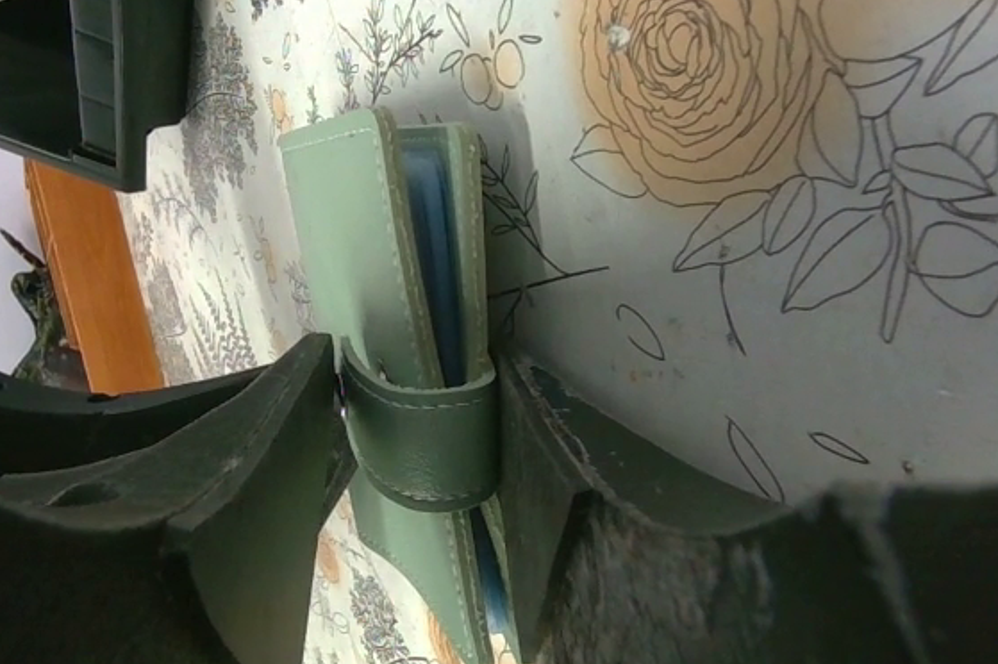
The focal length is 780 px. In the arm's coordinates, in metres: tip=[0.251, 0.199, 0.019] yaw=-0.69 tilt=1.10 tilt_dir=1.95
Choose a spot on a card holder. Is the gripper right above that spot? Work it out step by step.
Card holder: at (366, 234)
Going straight down, the gripper lands at: (411, 355)
Error right in the picture ≈ -0.011 m
Error up in the picture ≈ 0.022 m
Picture right, in the arm's axes = (cos(yaw), sin(yaw)) = (cos(-0.69), sin(-0.69)) = (0.771, -0.637)
Picture up, in the arm's axes = (-sin(yaw), cos(yaw)) = (0.637, 0.771)
Move = error right × picture right + error up × picture up = -0.011 × (0.771, -0.637) + 0.022 × (0.637, 0.771) = (0.006, 0.024) m
Target = tip + move = (0.251, 0.199) + (0.006, 0.024) = (0.257, 0.223) m
Distance to move = √(0.006² + 0.024²) = 0.025 m
Lined up (within 0.02 m)? 0.025 ≥ 0.02, so no
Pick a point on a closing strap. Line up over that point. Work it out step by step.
Closing strap: at (420, 448)
Going straight down, the gripper lands at: (411, 355)
Error right in the picture ≈ 0.014 m
Error up in the picture ≈ -0.011 m
Picture right, in the arm's axes = (cos(yaw), sin(yaw)) = (cos(-0.69), sin(-0.69)) = (0.771, -0.637)
Picture up, in the arm's axes = (-sin(yaw), cos(yaw)) = (0.637, 0.771)
Move = error right × picture right + error up × picture up = 0.014 × (0.771, -0.637) + (-0.011) × (0.637, 0.771) = (0.004, -0.017) m
Target = tip + move = (0.251, 0.199) + (0.004, -0.017) = (0.255, 0.182) m
Distance to move = √(0.004² + (-0.017)²) = 0.017 m
Lined up before the move (within 0.02 m)? 0.017 < 0.02, so yes
